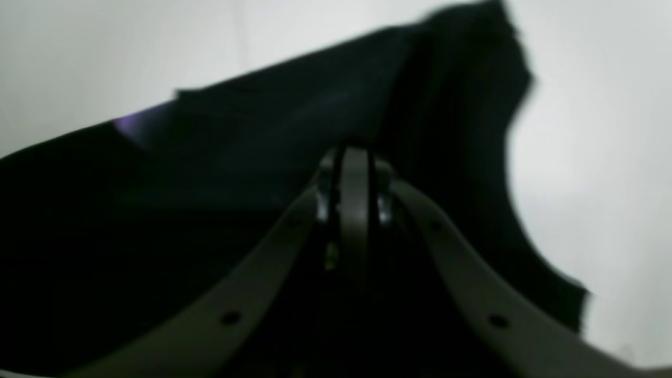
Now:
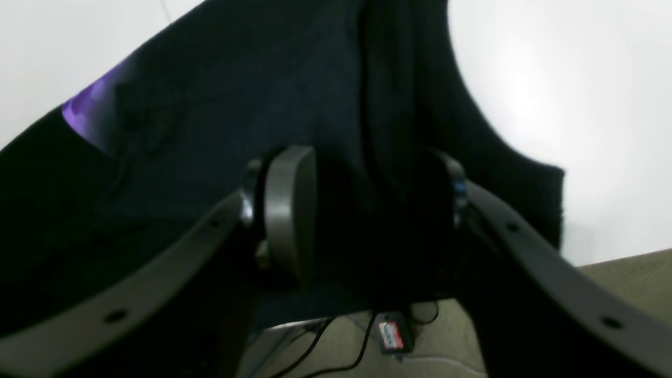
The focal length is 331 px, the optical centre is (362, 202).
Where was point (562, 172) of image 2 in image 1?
[586, 291]
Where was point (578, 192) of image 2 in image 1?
[596, 310]
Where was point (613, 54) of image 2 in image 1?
[643, 200]
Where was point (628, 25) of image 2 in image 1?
[659, 179]
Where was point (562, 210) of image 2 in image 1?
[580, 324]
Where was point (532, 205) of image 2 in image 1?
[555, 317]
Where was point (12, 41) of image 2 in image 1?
[73, 65]
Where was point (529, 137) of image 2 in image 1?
[559, 255]
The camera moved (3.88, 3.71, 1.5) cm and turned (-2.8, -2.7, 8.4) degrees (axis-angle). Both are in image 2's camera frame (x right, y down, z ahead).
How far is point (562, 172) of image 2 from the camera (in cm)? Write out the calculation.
In image 1: (586, 291)
Lens distortion: small
Corrected for the turn = (586, 291) rotated by (2.8, 2.7, -8.4) degrees = (617, 241)
Shift in y = 241 − 172 = 69 px
Pixels from centre = 241 − 202 = 39 px
Depth = (focal length × move down − pixels from centre × move ahead) ÷ shift = (331 × 3.71 − 39 × 1.5) ÷ 69 = (1228.01 − 58.5) ÷ 69 = 1169.51 ÷ 69 = 16.9 cm
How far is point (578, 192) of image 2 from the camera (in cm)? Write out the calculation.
In image 1: (596, 310)
Lens distortion: small
Corrected for the turn = (596, 310) rotated by (2.8, 2.7, -8.4) degrees = (630, 259)
Shift in y = 259 − 192 = 67 px
Pixels from centre = 259 − 202 = 57 px
Depth = (focal length × move down − pixels from centre × move ahead) ÷ shift = (331 × 3.71 − 57 × 1.5) ÷ 67 = (1228.01 − 85.5) ÷ 67 = 1142.51 ÷ 67 = 17.1 cm
